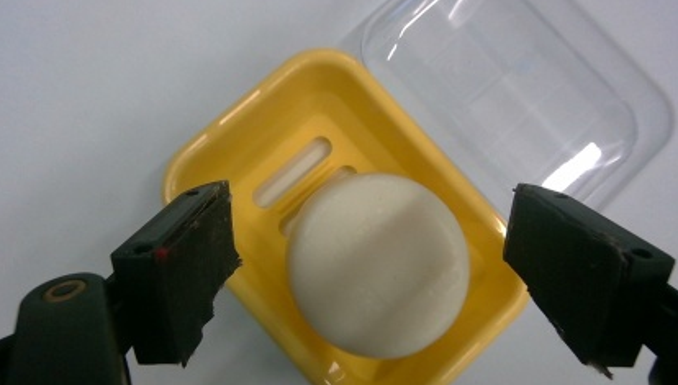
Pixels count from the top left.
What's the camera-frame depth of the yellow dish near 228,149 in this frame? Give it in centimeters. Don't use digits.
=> fourteen centimetres
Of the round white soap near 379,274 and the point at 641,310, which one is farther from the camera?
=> the round white soap near 379,274
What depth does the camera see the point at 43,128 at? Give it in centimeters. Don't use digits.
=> seventeen centimetres
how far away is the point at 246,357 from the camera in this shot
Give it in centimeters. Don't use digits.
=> sixteen centimetres
